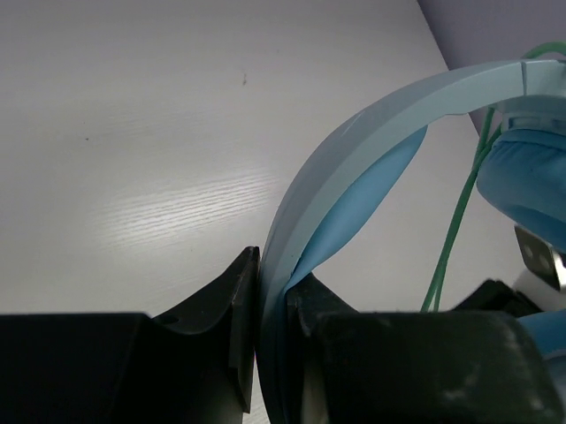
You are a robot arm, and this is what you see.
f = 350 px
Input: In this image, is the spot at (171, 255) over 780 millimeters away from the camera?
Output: No.
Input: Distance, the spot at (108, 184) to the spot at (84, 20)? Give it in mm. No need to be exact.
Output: Approximately 193 millimeters.
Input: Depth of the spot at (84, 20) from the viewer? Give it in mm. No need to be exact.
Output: Approximately 379 millimeters.
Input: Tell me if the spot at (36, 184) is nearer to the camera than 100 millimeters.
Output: No.
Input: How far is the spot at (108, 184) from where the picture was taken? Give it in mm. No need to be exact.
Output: Approximately 344 millimeters.
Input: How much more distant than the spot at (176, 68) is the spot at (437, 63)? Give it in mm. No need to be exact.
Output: Approximately 250 millimeters.
